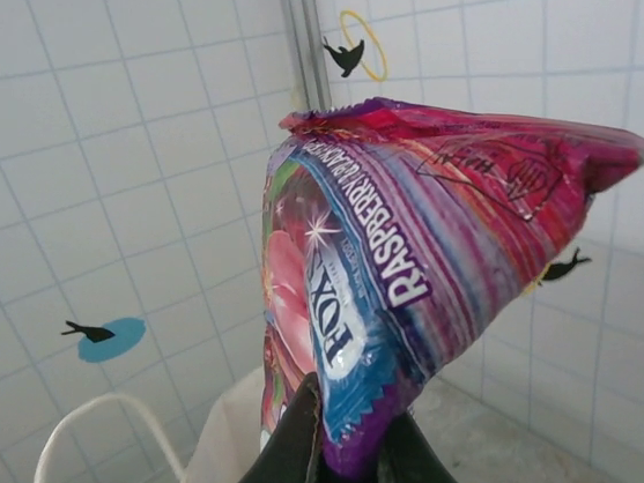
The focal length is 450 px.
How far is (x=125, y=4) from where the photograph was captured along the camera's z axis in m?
0.51

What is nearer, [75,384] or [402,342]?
[402,342]

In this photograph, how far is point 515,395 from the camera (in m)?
0.60

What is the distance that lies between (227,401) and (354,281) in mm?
314

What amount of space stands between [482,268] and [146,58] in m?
0.57

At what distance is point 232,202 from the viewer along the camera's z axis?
0.66 meters

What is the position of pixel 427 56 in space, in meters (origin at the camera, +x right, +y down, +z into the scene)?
(0.121, -0.214, 0.511)

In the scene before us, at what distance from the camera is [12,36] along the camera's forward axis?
0.46 m

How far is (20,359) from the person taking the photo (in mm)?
540

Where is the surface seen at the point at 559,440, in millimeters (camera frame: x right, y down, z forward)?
(304, 256, 571)

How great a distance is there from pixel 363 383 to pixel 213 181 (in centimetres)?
59.8

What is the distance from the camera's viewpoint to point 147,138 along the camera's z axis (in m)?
0.56

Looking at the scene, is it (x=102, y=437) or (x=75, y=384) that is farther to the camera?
(x=102, y=437)

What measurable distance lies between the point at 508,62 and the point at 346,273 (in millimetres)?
449

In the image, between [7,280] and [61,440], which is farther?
[61,440]

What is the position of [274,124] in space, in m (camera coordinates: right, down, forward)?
(-0.069, -0.172, 0.663)

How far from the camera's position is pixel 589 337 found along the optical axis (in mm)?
483

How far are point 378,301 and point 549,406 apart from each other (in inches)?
23.83

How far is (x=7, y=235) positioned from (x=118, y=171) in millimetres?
135

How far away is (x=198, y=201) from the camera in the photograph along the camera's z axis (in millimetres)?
623

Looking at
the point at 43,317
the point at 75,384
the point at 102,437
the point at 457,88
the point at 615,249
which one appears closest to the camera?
the point at 615,249

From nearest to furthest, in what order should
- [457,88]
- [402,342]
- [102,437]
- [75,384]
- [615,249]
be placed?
[402,342] < [615,249] < [457,88] < [75,384] < [102,437]

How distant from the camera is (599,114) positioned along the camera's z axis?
15.36 inches
